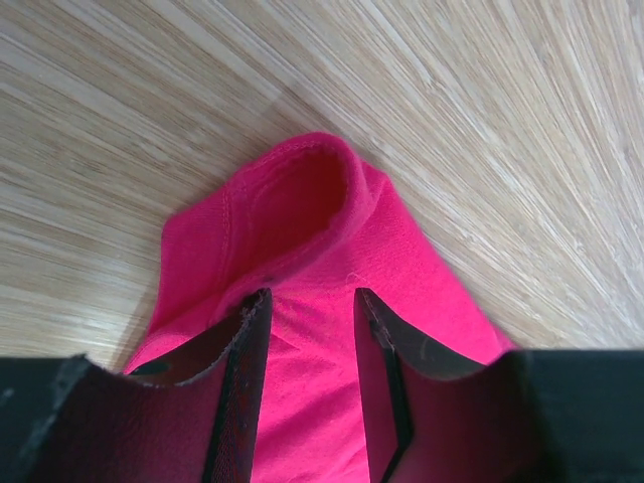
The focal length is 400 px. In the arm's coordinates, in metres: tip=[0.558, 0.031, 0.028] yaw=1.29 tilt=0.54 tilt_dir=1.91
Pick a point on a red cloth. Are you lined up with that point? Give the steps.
Red cloth: pixel (309, 223)
Where the gripper would land: (308, 284)
Offset right in the image ≈ -0.001 m
Offset up in the image ≈ 0.029 m
Image right, in the arm's axes = (cos(yaw), sin(yaw)) = (cos(1.29), sin(1.29)) = (0.277, 0.961)
Image up, in the arm's axes = (-sin(yaw), cos(yaw)) = (-0.961, 0.277)
Move = offset right × image right + offset up × image up = -0.001 × (0.277, 0.961) + 0.029 × (-0.961, 0.277) = (-0.028, 0.007) m
New position = tip + move = (0.558, 0.031) + (-0.028, 0.007) = (0.530, 0.038) m
Length of the move = √((-0.028)² + 0.007²) = 0.029 m
Lined up (within 0.02 m)? 0.029 ≥ 0.02, so no
